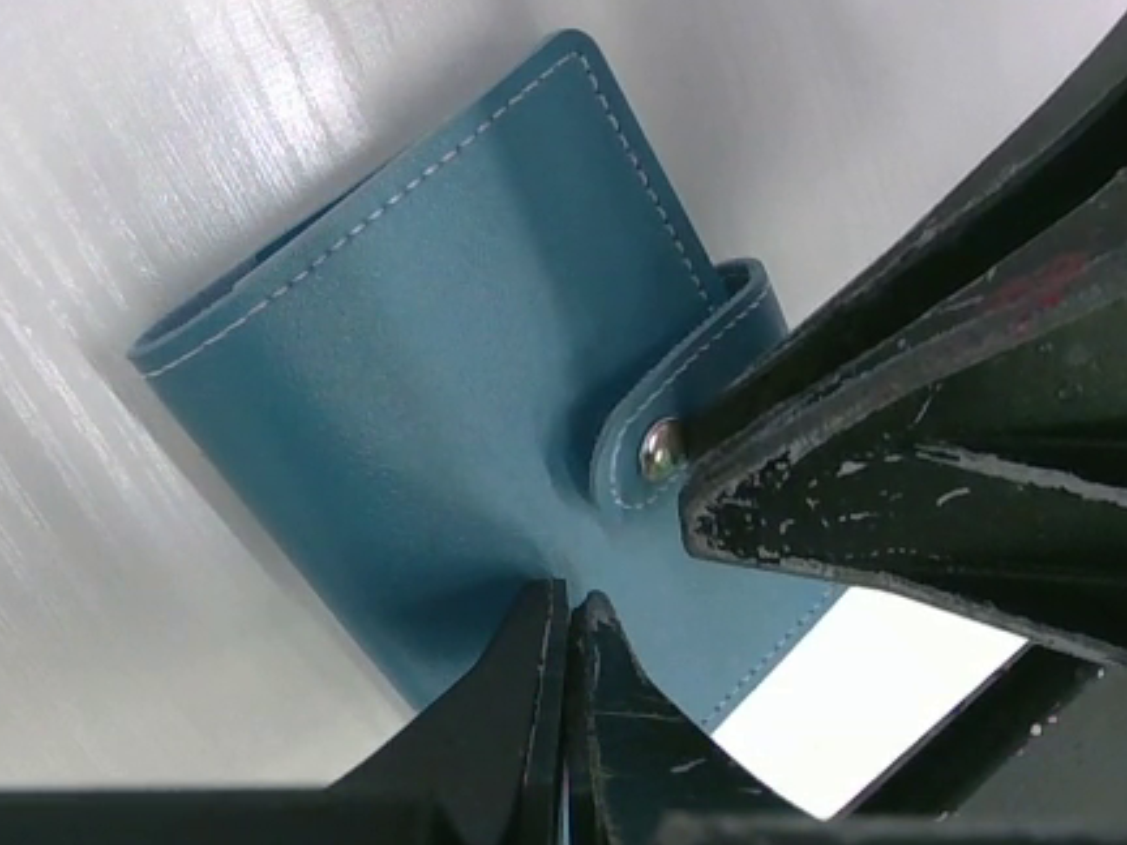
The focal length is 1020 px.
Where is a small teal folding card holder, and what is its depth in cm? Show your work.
Location: (429, 382)
Edge pixels: (327, 604), (766, 277)
Apparent size = sqrt((766 - 327)^2 + (604 - 277)^2) = 547 px
Actual size: about 8.0 cm
Distance = focal length * actual size / apparent size = 1020 * 8.0 / 547 = 14.9 cm
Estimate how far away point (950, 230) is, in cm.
12.4
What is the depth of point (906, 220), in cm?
18.7
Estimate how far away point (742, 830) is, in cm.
3.3
